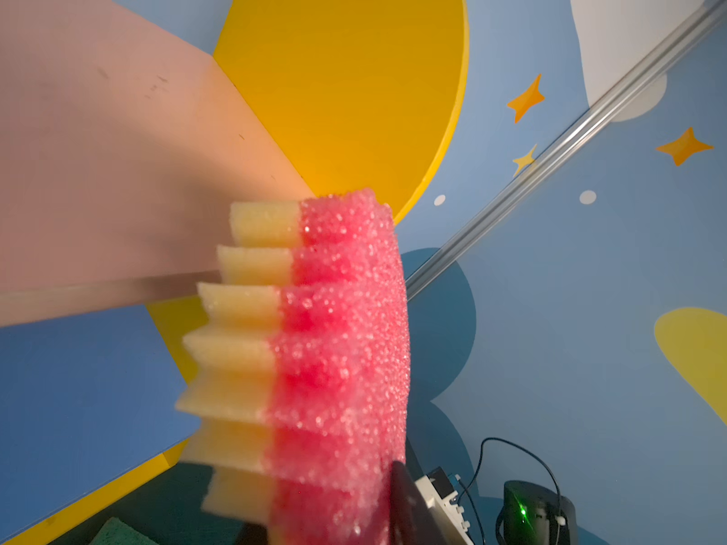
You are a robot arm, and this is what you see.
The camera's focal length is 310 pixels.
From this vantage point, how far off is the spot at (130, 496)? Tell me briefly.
The depth is 32.8 cm.
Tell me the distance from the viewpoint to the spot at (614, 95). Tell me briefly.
Looks like 64.2 cm.
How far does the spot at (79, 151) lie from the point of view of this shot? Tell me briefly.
Around 10.2 cm.
